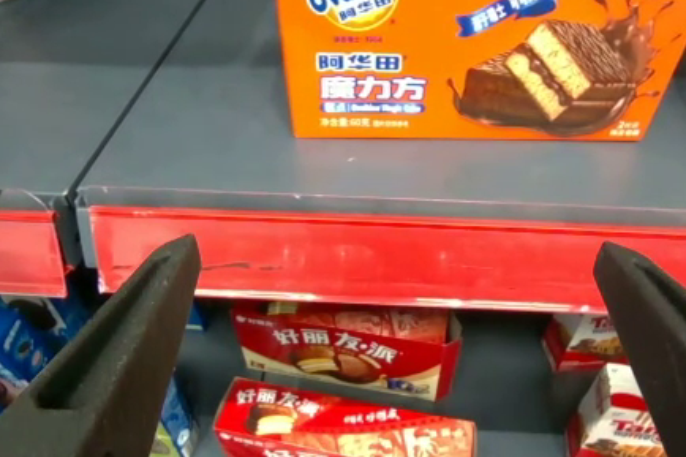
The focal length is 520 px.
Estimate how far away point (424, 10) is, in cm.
21.9
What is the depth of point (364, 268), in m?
0.24
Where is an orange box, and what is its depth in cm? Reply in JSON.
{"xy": [424, 62], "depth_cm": 23.6}
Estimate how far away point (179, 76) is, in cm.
31.3
